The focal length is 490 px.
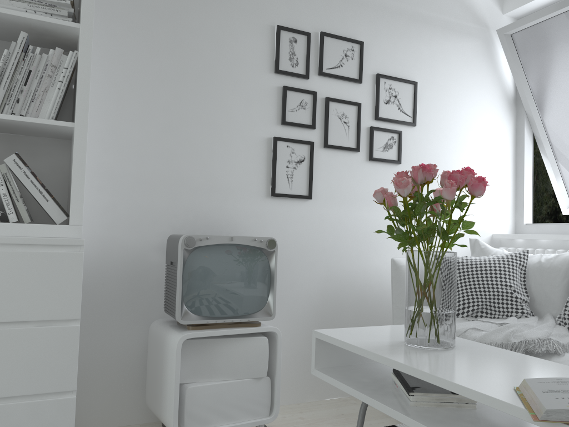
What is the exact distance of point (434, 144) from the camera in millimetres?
2997

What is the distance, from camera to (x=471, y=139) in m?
3.13

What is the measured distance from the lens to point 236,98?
245 cm

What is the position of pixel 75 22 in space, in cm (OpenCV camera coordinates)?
(-87, -79, 204)

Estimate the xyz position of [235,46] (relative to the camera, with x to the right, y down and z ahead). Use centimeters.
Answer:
(-24, -83, 245)

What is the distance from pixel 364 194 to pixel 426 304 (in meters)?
1.27

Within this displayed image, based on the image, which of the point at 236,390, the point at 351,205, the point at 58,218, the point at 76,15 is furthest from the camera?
the point at 351,205

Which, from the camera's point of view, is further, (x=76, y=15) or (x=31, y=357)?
(x=76, y=15)

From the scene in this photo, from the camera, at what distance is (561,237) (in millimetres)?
2764

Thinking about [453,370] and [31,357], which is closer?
[453,370]

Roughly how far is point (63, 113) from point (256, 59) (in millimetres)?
963

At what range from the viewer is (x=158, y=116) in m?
2.27

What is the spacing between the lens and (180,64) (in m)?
2.33

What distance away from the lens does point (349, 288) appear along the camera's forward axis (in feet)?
8.86

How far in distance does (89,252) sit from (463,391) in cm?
161

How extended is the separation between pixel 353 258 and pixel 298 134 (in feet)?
2.43

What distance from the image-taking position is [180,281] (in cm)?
190

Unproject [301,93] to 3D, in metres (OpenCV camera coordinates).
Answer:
(0.09, -0.63, 2.59)

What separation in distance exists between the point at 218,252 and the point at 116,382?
2.51 ft

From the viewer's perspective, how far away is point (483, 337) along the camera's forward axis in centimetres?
202

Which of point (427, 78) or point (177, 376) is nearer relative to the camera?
point (177, 376)

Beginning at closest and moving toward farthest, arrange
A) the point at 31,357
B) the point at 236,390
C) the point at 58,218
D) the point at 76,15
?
the point at 31,357, the point at 58,218, the point at 236,390, the point at 76,15

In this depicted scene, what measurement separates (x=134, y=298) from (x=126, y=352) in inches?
9.4
